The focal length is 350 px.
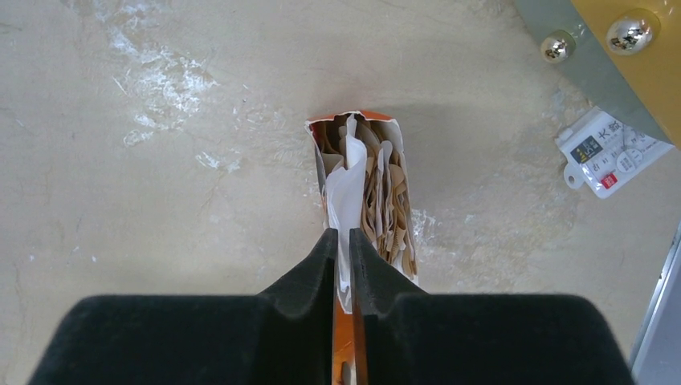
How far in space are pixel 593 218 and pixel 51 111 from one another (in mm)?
561

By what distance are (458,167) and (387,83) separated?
0.109 meters

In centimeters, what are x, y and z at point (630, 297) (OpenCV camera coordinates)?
(31.5, 11.0, 38.4)

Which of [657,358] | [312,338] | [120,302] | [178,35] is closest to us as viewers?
[120,302]

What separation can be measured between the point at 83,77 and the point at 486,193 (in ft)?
1.356

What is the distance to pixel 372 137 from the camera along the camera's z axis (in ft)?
0.705

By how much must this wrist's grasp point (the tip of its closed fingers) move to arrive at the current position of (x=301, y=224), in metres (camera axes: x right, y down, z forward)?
(-0.046, 0.012, 0.220)

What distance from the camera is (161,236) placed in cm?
37.8

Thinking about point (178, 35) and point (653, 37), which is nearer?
point (653, 37)

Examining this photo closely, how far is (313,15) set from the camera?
31.4cm

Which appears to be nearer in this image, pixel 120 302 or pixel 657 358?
pixel 120 302

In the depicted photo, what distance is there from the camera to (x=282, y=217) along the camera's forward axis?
0.368 metres

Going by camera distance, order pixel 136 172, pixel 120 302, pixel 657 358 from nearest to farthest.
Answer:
pixel 120 302 → pixel 136 172 → pixel 657 358

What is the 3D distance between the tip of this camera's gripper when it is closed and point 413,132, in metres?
0.217

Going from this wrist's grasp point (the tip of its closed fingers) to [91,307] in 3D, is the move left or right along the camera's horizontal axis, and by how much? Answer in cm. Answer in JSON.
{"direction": "left", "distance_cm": 2.3}

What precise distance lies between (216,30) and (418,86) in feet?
0.640

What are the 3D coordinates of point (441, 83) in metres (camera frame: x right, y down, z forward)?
(0.089, -0.108, 0.328)

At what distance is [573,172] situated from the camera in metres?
0.342

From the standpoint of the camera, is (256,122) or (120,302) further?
(256,122)

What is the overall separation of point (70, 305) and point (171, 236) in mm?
162

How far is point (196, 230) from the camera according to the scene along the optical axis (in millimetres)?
375

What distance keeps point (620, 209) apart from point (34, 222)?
2.053 feet

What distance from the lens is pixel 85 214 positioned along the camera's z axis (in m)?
0.373

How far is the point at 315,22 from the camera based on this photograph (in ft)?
1.036

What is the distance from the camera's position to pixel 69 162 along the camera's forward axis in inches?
14.06

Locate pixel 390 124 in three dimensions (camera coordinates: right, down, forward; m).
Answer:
(0.027, -0.046, 0.216)

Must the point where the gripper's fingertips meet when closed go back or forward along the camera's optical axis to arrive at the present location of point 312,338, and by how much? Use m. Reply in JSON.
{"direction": "back", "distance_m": 0.092}
